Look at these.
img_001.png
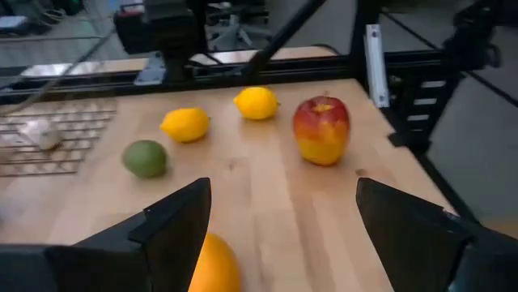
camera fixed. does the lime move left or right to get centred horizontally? Right
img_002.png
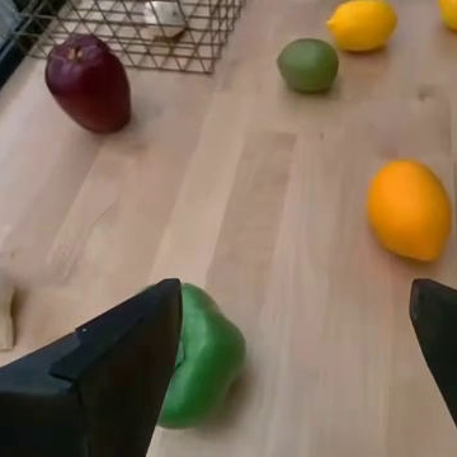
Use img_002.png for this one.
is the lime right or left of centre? Right
